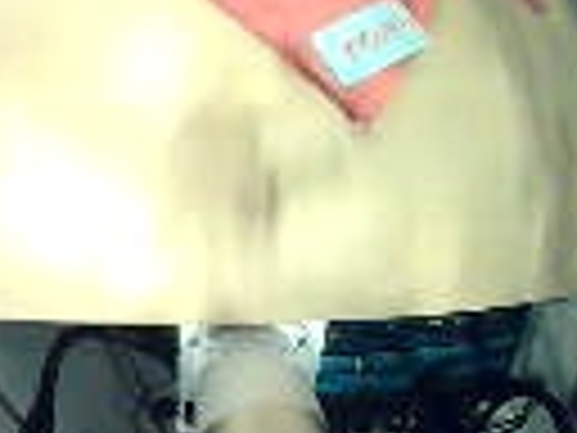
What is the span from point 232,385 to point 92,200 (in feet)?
0.546

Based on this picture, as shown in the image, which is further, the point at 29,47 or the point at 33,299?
the point at 33,299

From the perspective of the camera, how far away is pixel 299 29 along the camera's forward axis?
0.245m

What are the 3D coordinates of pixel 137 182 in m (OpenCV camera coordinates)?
(-0.101, -0.026, 0.229)

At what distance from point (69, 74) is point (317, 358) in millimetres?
325

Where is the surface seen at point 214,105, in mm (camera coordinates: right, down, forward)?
(-44, -75, 237)

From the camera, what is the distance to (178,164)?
23.6 centimetres

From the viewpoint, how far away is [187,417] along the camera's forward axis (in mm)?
326

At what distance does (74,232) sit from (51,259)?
0.103ft

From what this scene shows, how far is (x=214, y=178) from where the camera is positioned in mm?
245

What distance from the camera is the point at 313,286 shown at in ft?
0.928

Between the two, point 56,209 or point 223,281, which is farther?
point 223,281

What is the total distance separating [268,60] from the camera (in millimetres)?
244

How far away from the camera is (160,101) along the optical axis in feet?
0.739

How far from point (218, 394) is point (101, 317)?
0.366 ft

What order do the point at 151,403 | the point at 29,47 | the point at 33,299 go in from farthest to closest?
the point at 151,403, the point at 33,299, the point at 29,47

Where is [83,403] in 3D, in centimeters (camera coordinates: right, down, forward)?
(-28.6, 30.4, 42.4)

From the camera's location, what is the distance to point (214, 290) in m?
0.260

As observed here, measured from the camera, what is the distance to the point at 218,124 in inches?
9.44

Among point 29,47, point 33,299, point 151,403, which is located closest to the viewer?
point 29,47

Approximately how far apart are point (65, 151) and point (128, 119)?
5.2 centimetres

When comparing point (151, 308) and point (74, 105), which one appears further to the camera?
point (151, 308)

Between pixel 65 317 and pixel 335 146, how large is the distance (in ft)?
0.815
